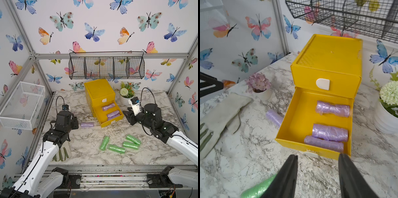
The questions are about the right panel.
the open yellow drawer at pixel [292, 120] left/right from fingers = Left: 2.9 in.
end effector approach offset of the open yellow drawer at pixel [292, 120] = 8.9 in.
